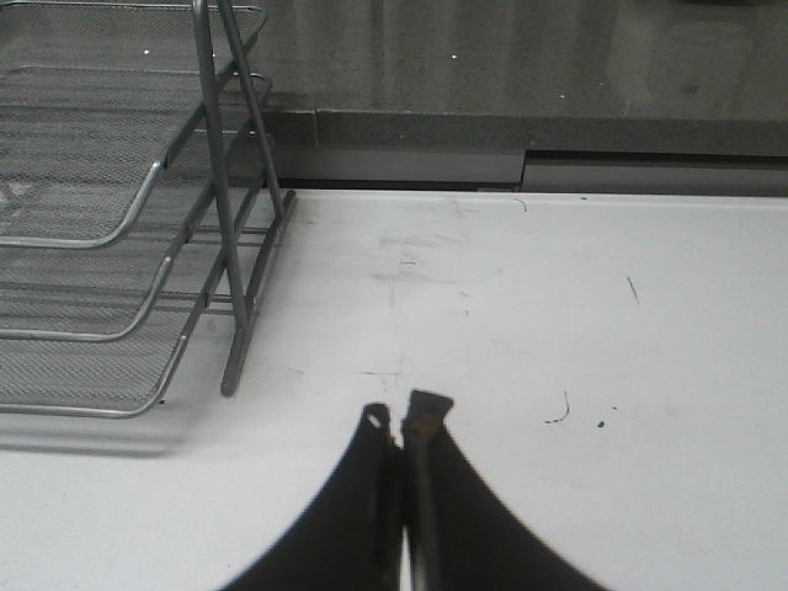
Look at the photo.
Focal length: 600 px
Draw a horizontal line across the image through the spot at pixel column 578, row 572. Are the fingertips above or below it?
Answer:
Above.
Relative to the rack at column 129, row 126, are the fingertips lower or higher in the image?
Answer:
Lower.
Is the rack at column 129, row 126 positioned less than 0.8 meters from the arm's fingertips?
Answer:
Yes.
